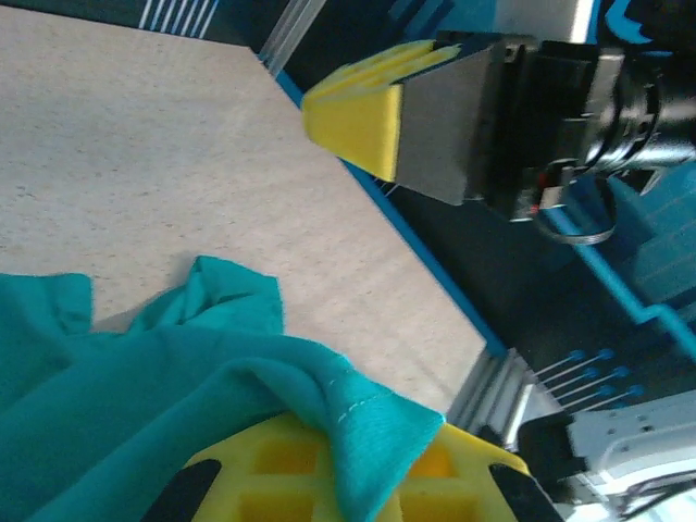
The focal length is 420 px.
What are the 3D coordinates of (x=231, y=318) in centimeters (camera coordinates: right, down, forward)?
(-10.8, 5.4, 39.3)

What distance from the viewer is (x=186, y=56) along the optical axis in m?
0.655

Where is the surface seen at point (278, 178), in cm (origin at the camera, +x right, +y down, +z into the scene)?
(-10.1, -12.0, 62.2)

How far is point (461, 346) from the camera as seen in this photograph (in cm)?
67.0

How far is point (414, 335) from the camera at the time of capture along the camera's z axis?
611 mm

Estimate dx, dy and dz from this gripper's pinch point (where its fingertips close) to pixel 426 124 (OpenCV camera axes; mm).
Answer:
(27, -84, 61)

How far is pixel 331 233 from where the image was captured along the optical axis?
0.625 metres

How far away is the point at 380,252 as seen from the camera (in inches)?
26.63

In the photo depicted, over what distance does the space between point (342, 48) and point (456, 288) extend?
1.617 ft

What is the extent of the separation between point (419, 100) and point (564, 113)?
0.169 feet

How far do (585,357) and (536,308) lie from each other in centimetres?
11.0

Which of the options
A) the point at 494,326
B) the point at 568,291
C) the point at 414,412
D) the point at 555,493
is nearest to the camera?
the point at 414,412

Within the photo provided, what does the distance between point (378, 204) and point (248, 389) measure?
69.8 centimetres

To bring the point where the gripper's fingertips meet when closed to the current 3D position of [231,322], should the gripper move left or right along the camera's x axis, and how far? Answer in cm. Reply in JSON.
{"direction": "left", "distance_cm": 11.0}

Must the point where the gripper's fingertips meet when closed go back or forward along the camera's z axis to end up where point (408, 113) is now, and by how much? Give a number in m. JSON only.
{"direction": "forward", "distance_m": 0.057}

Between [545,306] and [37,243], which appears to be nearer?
[37,243]

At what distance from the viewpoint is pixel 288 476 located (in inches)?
2.38

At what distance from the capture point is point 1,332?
0.296m

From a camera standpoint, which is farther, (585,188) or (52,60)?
(585,188)

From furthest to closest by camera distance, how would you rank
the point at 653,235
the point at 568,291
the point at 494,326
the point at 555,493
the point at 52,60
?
the point at 494,326
the point at 568,291
the point at 653,235
the point at 52,60
the point at 555,493

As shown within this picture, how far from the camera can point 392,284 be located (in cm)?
64.8

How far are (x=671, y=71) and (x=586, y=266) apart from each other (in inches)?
21.04

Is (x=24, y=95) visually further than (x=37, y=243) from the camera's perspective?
Yes

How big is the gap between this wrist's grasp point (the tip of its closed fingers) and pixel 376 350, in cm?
45.7

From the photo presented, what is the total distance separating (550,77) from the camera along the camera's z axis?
0.151 m

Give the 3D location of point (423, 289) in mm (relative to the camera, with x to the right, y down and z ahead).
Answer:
(124, 48, 696)
